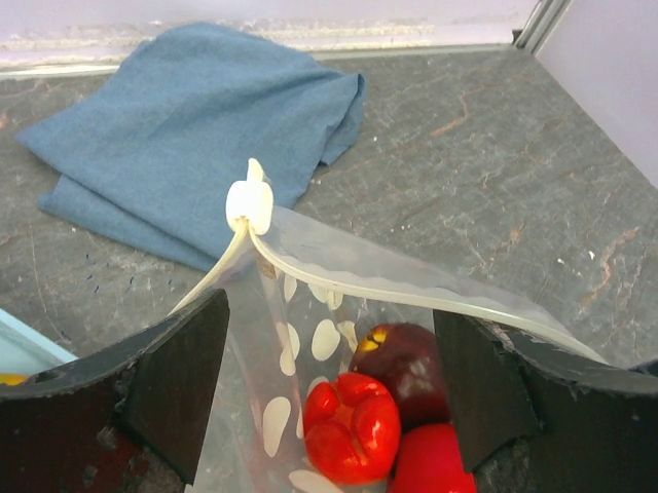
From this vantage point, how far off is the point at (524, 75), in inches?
25.2
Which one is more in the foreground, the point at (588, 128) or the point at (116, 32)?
point at (116, 32)
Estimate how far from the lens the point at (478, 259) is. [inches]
16.7
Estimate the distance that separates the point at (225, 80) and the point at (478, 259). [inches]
13.0
